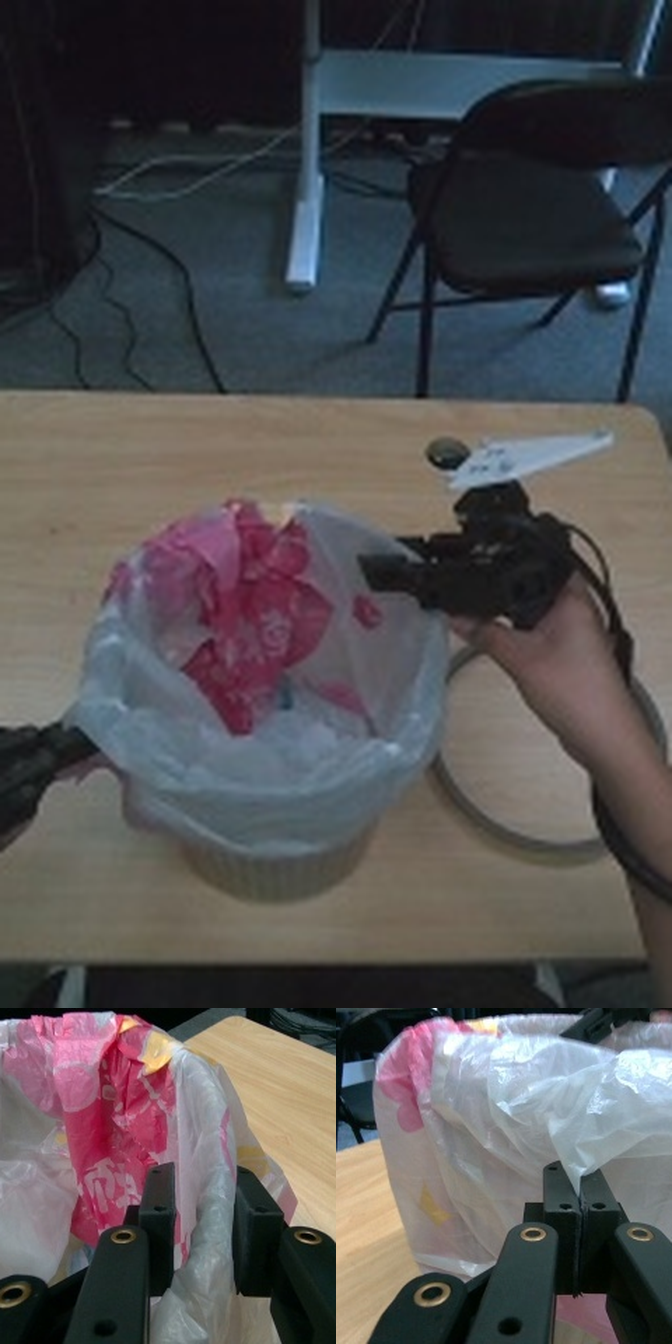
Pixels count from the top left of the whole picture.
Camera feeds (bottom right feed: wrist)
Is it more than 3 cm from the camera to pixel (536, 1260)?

Yes

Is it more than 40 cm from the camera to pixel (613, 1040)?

No

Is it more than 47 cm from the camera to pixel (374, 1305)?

No

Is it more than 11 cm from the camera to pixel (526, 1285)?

No

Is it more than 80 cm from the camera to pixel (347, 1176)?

No

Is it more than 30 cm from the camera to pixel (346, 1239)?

Yes

